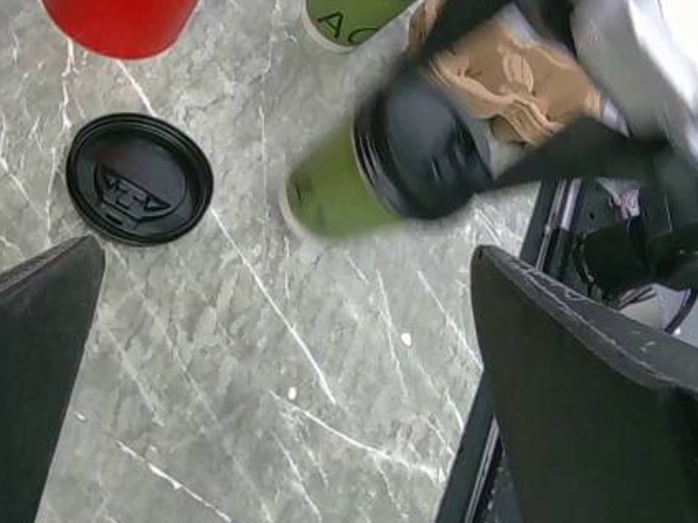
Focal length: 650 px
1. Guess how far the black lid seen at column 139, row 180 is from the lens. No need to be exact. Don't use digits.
forty-one centimetres
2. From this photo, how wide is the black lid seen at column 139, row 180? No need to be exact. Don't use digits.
nine centimetres
